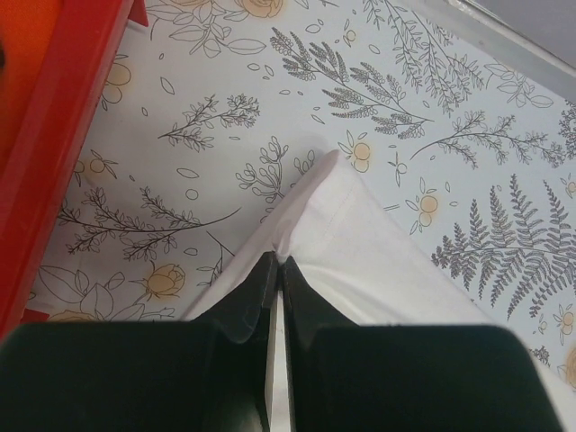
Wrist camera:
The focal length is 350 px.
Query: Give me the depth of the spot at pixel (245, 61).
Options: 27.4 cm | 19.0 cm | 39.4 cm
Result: 19.0 cm
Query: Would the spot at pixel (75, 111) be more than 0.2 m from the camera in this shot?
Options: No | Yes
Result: No
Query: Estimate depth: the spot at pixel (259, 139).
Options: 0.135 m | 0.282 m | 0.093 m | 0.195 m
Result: 0.195 m
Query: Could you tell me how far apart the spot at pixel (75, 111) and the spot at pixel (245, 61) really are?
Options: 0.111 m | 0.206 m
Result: 0.111 m
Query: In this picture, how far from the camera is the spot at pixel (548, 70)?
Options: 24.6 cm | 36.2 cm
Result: 24.6 cm
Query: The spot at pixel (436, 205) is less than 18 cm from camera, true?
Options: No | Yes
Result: No
